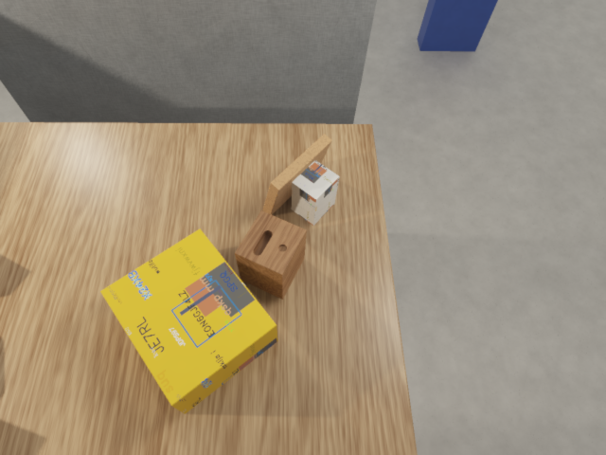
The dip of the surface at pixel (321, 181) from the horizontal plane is 0°.
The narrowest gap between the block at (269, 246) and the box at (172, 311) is 1 centimeter.
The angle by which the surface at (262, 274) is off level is 90°.
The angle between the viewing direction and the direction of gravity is 30°.
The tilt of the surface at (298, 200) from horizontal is 90°.
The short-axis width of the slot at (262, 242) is 1 centimeter.
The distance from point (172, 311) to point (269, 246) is 13 centimeters.
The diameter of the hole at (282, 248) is 1 centimeter.
